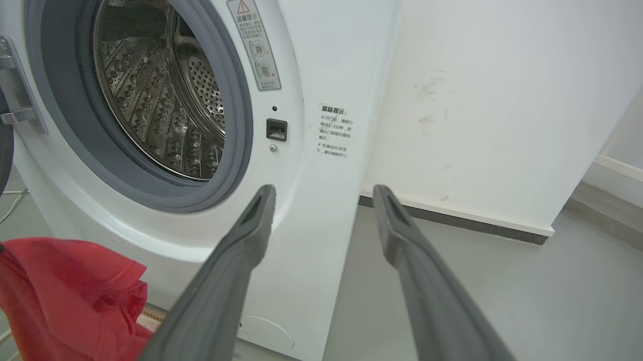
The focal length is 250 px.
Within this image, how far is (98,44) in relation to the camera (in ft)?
1.27

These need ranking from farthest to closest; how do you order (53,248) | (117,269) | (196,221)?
(196,221)
(117,269)
(53,248)

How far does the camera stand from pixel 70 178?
1.378ft

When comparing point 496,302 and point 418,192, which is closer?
point 496,302

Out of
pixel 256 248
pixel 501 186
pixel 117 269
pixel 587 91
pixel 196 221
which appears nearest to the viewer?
pixel 256 248

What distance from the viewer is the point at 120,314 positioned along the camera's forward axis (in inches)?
9.48

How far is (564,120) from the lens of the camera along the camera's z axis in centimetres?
67.0

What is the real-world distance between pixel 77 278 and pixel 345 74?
0.29 m

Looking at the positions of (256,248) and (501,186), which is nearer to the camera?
(256,248)

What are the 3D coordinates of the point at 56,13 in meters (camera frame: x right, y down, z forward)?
(-0.341, -0.212, 0.298)

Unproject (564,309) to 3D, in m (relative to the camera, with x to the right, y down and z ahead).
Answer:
(0.678, 0.367, 0.643)

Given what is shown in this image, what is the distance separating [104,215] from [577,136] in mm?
1170

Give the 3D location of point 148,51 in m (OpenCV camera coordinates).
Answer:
(-0.416, -0.306, 0.593)

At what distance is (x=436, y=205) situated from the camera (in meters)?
0.90

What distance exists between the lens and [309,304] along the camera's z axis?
14.88 inches

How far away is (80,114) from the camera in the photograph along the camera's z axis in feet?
1.25

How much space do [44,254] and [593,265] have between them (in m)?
1.33

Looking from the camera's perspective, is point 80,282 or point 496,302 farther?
point 496,302

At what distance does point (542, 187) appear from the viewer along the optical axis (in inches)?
30.40

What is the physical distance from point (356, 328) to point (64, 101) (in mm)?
697

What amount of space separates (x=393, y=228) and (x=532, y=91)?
33.14 inches

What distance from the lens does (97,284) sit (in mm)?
219

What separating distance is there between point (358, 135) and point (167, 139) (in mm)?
595
